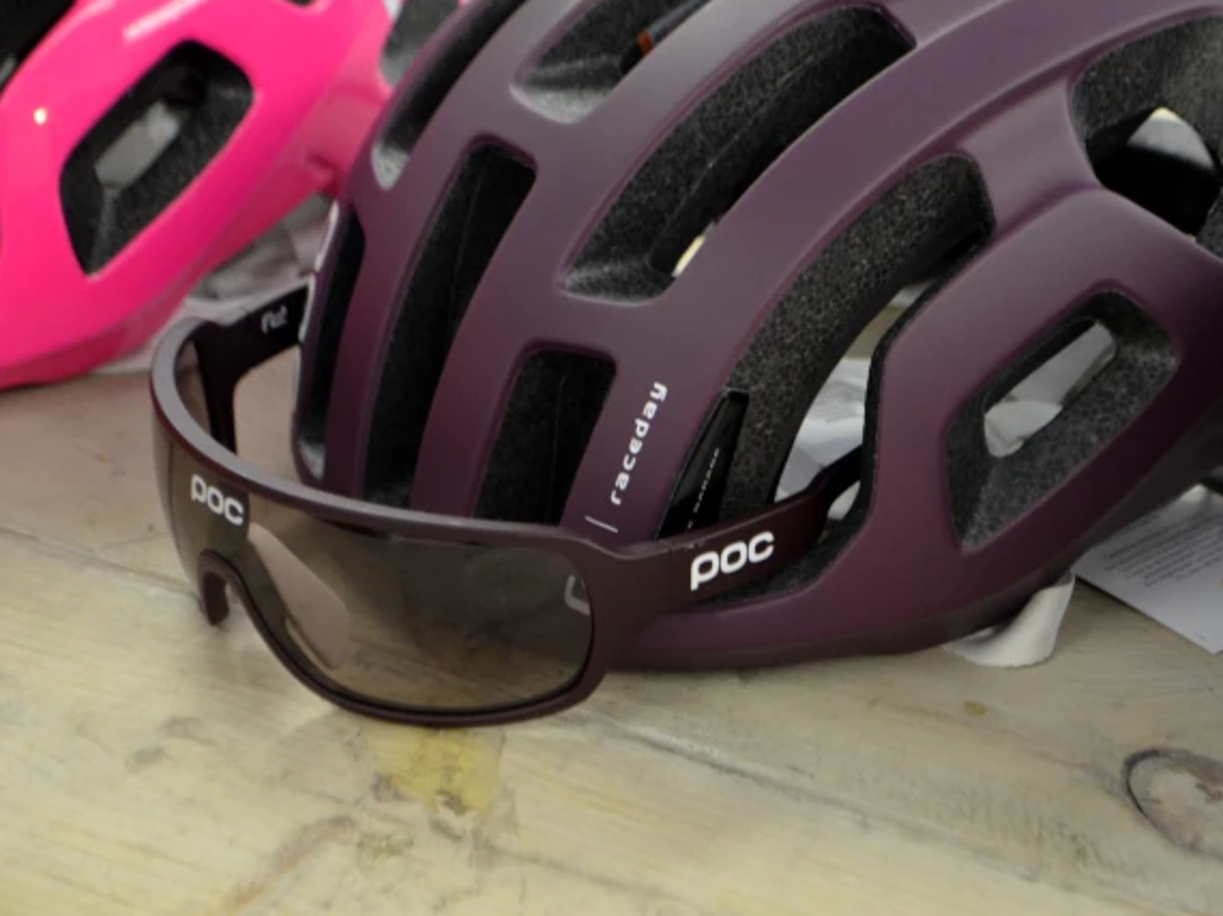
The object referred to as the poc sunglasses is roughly 152 millimetres long.
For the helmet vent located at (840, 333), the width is 29 millimetres.
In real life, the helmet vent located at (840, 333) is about 120 millimetres long.
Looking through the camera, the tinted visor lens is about 701 millimetres away.
